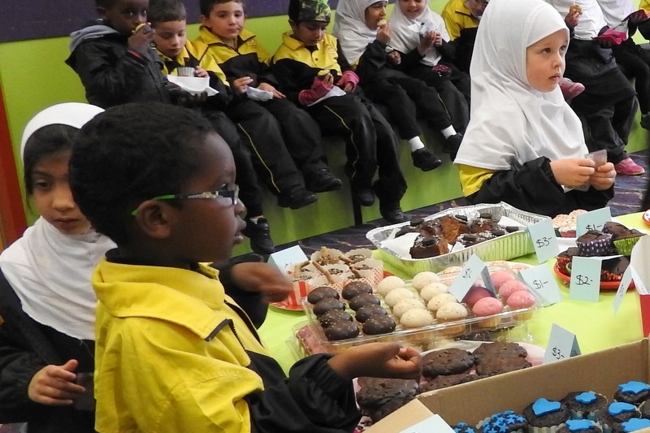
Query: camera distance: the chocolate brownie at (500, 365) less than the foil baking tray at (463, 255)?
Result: Yes.
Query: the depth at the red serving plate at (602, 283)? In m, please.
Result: 1.752 m.
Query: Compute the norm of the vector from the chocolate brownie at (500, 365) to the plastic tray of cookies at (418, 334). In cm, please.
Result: Approximately 16.1 cm.
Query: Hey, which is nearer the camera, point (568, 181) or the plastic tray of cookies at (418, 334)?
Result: the plastic tray of cookies at (418, 334)
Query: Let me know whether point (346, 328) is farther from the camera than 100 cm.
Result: Yes.
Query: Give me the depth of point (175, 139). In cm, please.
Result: It's about 129.4 cm away.
